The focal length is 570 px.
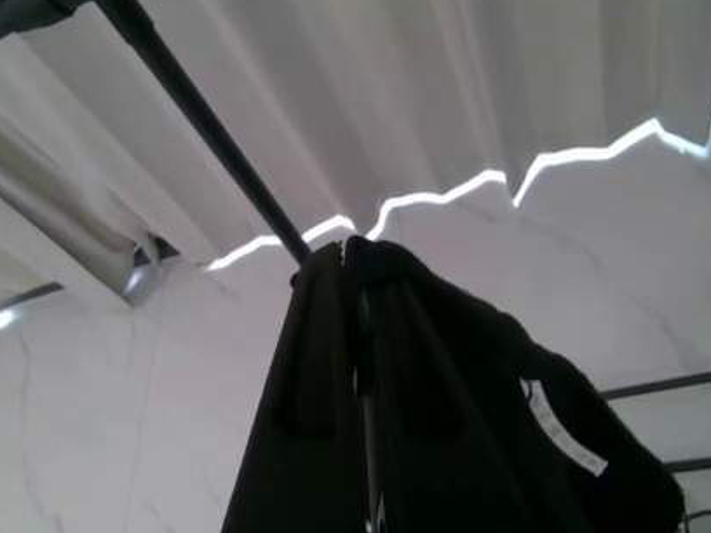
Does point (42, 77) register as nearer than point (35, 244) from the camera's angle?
Yes

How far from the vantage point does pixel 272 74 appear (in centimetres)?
123.4

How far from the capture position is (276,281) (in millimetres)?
1623

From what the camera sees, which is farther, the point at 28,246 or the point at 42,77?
the point at 28,246

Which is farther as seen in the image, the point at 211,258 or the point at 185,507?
the point at 211,258

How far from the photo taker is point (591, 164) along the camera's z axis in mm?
1489

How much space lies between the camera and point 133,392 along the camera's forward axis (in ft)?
5.203

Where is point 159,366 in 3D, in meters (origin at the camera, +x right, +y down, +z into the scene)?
(-0.572, 0.294, 1.603)

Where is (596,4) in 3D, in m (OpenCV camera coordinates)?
(0.467, -0.510, 1.154)

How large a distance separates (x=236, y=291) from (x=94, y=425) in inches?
22.39

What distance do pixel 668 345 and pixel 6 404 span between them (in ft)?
6.138

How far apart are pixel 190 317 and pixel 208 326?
0.250ft

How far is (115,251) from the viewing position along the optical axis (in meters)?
1.716

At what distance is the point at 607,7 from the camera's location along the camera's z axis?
3.846ft

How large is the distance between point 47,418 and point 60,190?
71.0cm

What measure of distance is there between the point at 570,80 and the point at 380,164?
1.578ft

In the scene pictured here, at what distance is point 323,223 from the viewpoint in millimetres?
1670

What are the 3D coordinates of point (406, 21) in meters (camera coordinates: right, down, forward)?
(0.103, -0.497, 1.171)

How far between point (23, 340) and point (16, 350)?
0.041 metres

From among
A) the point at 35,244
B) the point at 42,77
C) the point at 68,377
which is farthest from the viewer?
the point at 68,377

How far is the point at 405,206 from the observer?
1618 mm

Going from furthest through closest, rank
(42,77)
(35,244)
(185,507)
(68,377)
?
(68,377), (35,244), (185,507), (42,77)

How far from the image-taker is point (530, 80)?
51.83 inches
